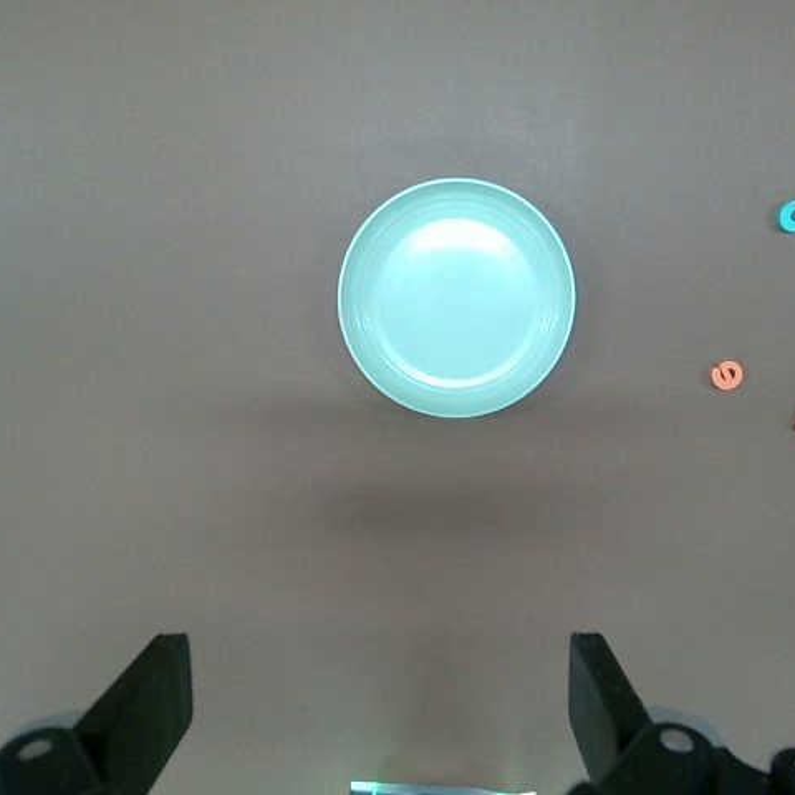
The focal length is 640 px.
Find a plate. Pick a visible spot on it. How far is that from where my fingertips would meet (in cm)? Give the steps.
Where the fingertips would meet: at (382, 647), depth ≈ 16.4 cm
Plate: at (456, 298), depth ≈ 55.4 cm
Forward = object depth − fingertip depth = 55.4 − 16.4 = 39.0 cm
Right of the fingertips ≈ 3.9 cm
Down from the fingertips ≈ -15.3 cm
Distance = √(forward² + right² + down²) = √(39.0² + 3.9² + (-15.3)²) = 42.1 cm
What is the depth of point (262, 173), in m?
0.542
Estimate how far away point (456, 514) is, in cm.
59.8
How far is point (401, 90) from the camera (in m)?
0.524
